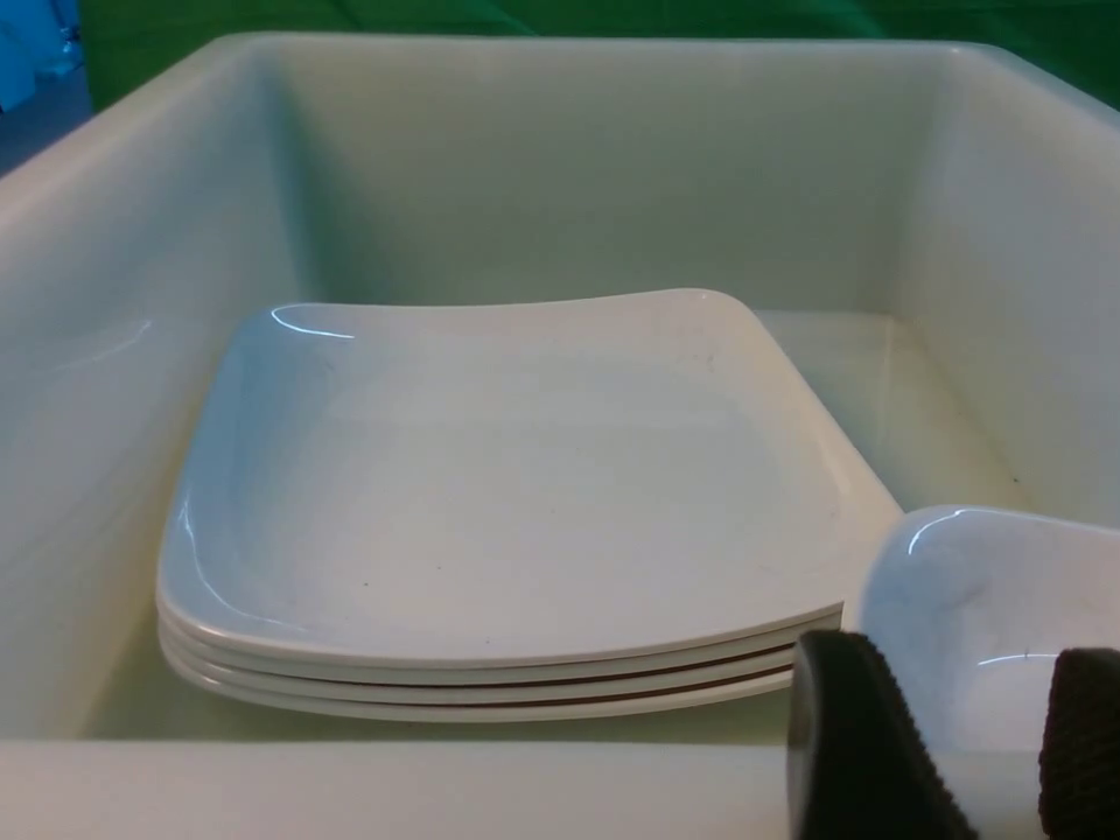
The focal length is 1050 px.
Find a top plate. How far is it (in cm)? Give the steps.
Position in the image: (537, 482)
Edge pixels: (177, 493), (867, 468)
Apparent size = √((867 − 177)² + (493 − 468)²) = 690 px
True size ≈ 23.3 cm
Distance = focal length × true size / apparent size = 1050 × 23.3 / 690 = 35.5 cm
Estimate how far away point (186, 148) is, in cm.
42.3
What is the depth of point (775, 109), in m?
0.53
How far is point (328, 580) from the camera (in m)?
0.33
